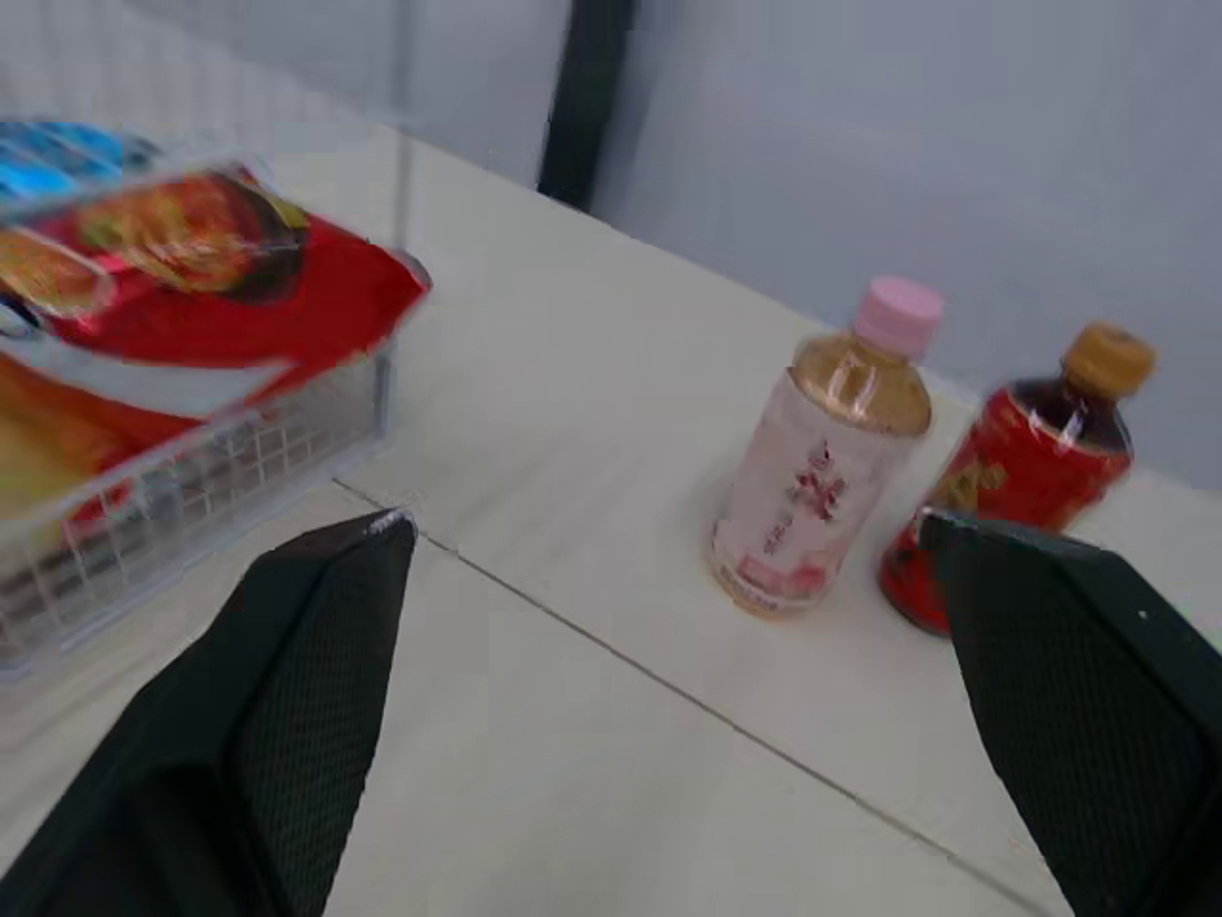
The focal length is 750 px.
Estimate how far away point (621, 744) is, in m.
0.286
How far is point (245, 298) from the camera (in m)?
0.234
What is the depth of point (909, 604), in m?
0.357
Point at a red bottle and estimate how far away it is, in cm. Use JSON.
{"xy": [1011, 490], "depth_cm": 31.0}
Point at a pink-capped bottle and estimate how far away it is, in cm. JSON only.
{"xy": [823, 476], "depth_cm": 29.4}
